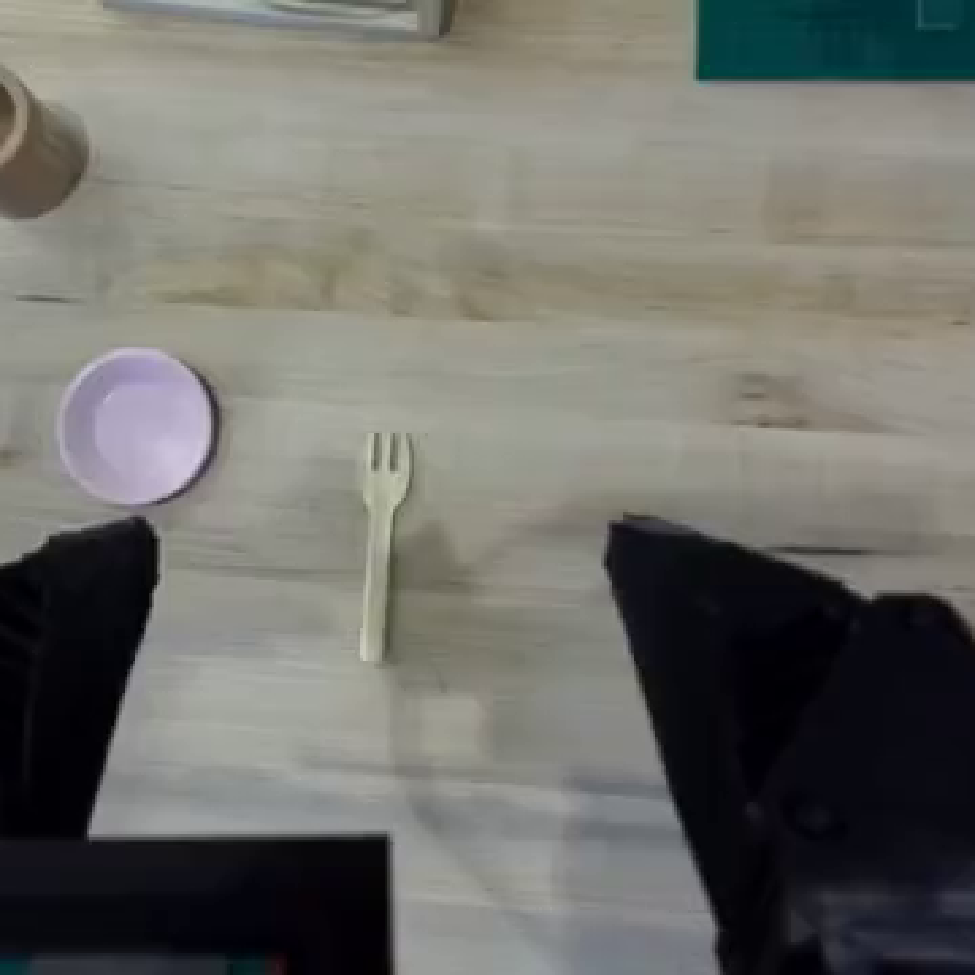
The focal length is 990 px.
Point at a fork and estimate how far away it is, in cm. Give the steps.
Pixel: (383, 478)
Edges: (385, 434), (385, 643)
Apparent span = 643 - 434 = 209 px
Physical span: about 10.3 cm
Distance from the camera = focal length * physical span / apparent span = 990 * 10.3 / 209 = 48.8 cm
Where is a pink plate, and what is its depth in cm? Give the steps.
Pixel: (136, 421)
Edges: (58, 427), (212, 427)
Apparent span = 212 - 58 = 154 px
Physical span: about 7.9 cm
Distance from the camera = focal length * physical span / apparent span = 990 * 7.9 / 154 = 50.8 cm
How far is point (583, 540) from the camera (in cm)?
48.1
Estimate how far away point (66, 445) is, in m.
0.496
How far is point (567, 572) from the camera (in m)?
0.480
